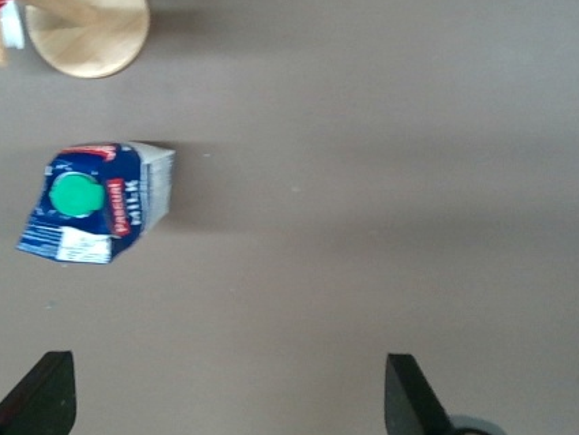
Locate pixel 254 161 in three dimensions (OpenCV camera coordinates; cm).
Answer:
(-3.9, -6.1, 57.1)

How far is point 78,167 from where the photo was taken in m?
0.380

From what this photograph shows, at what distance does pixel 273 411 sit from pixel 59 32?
19.16 inches

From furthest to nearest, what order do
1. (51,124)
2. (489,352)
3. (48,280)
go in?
(489,352), (48,280), (51,124)

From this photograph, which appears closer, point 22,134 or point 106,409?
point 22,134

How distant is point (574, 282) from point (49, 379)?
0.614 metres

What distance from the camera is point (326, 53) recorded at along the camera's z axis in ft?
1.798

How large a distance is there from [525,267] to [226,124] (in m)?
0.369

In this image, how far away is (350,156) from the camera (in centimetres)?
57.3

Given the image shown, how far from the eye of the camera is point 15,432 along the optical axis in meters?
0.117

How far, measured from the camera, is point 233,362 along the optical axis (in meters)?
0.622

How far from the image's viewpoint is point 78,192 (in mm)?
375

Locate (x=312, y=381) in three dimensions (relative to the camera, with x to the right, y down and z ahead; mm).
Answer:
(26, 190, 631)

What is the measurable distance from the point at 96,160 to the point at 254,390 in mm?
360

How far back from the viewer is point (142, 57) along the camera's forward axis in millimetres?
542

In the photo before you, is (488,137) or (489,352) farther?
(489,352)

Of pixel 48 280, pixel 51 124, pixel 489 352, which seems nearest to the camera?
pixel 51 124

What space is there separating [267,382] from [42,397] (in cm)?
52.2

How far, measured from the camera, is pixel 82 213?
37.8 centimetres

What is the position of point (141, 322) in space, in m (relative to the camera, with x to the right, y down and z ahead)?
(-0.171, 0.120, 0.607)

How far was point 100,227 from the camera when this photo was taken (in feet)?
1.252

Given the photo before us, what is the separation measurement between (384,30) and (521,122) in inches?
6.96

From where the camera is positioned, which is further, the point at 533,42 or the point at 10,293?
the point at 10,293
